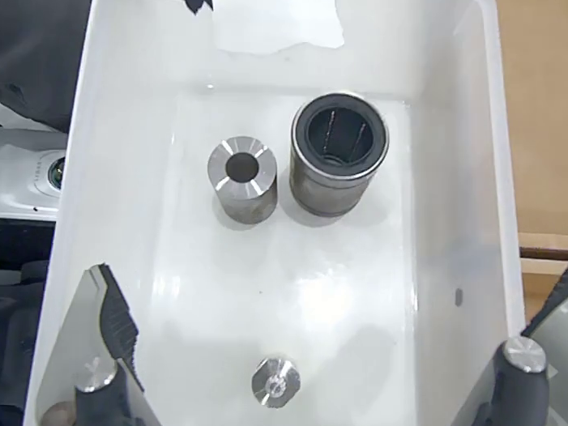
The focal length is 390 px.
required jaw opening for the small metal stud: 2.5 cm
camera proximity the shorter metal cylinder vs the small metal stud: the small metal stud
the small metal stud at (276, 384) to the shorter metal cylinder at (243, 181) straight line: 11.3 cm
